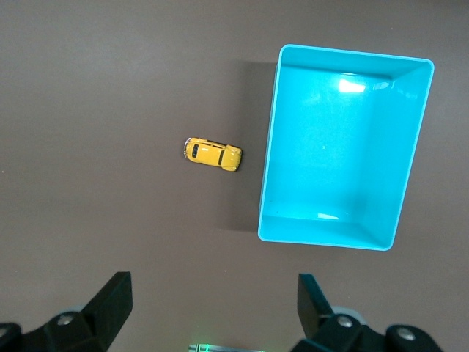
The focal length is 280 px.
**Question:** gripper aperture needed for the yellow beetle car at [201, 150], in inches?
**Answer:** 1.7 in.

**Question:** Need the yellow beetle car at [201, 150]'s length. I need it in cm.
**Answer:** 11.2 cm.

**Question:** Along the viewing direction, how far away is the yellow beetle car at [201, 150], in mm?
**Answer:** 531 mm.

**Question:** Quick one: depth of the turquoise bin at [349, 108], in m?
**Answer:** 0.543 m.

